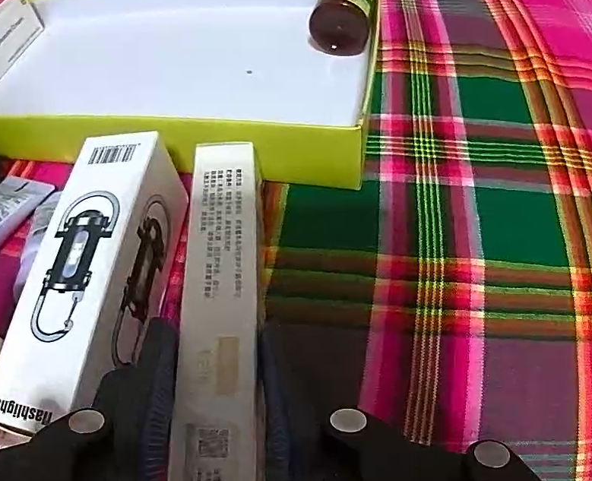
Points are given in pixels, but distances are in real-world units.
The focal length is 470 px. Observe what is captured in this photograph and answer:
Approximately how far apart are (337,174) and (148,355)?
0.354 ft

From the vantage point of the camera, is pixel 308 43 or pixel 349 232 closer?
pixel 349 232

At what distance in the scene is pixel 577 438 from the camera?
12.3 cm

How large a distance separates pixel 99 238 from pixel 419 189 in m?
0.122

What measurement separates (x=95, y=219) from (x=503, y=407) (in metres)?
0.142

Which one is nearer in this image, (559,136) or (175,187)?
(175,187)

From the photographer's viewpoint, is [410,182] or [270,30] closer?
[410,182]

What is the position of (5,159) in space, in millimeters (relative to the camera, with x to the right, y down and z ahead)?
(-156, -43, 216)

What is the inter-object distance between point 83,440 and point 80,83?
0.777 ft

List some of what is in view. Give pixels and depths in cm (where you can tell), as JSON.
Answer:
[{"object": "yellow-green tray", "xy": [125, 125]}, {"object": "white flashlight box", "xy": [90, 273], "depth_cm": 12.3}]

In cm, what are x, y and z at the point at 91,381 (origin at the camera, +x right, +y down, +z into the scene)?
(-5.3, 3.8, 11.2)

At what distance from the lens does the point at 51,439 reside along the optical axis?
7.0 centimetres

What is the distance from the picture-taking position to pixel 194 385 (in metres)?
0.113

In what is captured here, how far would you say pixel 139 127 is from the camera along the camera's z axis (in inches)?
7.00

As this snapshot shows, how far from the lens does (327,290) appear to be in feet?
0.534

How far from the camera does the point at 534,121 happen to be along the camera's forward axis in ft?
0.663

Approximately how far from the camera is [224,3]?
0.274 metres

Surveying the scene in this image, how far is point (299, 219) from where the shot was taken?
0.181m
